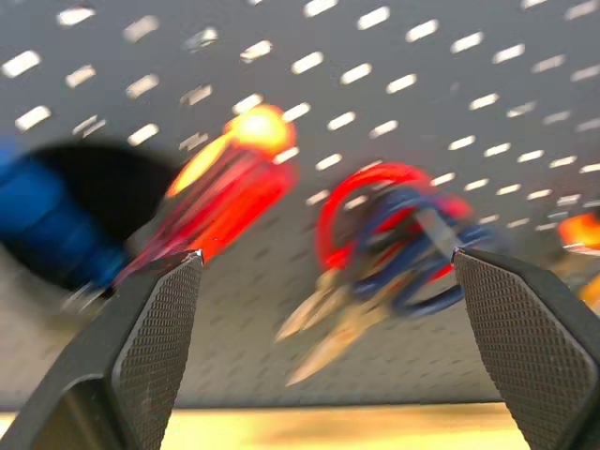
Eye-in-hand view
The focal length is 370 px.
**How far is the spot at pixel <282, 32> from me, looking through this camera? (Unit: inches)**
6.1 in

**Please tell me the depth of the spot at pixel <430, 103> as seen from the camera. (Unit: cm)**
18.1 cm

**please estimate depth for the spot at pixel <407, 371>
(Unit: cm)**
35.8 cm

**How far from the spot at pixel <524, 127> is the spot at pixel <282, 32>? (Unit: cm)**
13.5 cm

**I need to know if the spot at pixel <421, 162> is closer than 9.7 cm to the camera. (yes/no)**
no

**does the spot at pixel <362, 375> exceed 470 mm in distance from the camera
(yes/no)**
no

